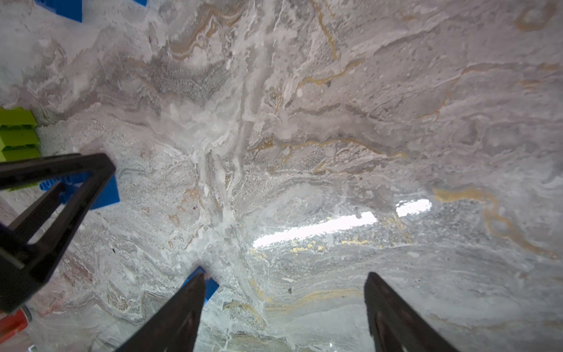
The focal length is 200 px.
Before approaching the blue lego block at [212, 285], the arm must first move 8.0 cm left and 11.8 cm down.
